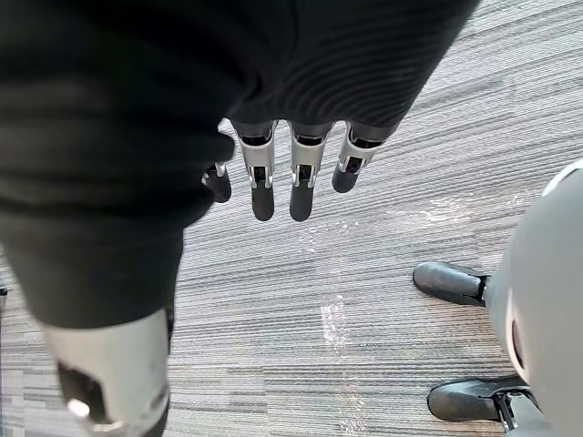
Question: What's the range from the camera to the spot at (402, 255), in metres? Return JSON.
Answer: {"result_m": 0.541}

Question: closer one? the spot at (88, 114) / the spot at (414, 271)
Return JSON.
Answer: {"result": "spot at (88, 114)"}

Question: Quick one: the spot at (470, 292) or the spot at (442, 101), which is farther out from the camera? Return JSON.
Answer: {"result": "spot at (442, 101)"}

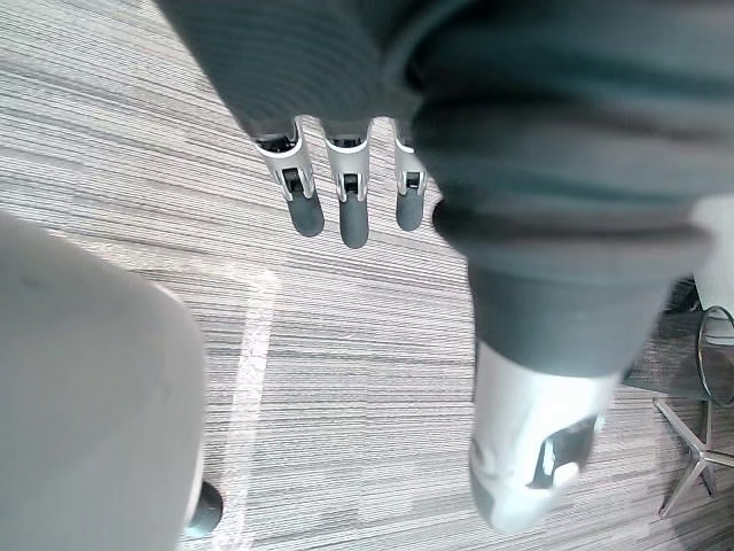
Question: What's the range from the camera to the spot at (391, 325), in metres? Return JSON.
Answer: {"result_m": 0.646}

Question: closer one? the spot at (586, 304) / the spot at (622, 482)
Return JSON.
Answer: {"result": "spot at (586, 304)"}

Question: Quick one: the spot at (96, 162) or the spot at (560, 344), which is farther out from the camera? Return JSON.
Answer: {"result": "spot at (96, 162)"}

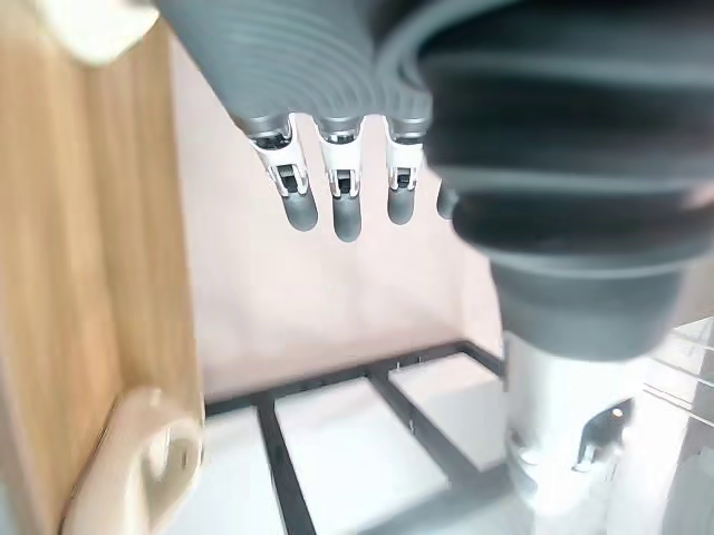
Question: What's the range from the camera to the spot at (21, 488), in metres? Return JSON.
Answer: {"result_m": 0.173}

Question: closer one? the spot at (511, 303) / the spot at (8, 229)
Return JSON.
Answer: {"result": "spot at (511, 303)"}

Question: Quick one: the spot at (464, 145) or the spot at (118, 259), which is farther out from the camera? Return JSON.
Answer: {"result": "spot at (118, 259)"}

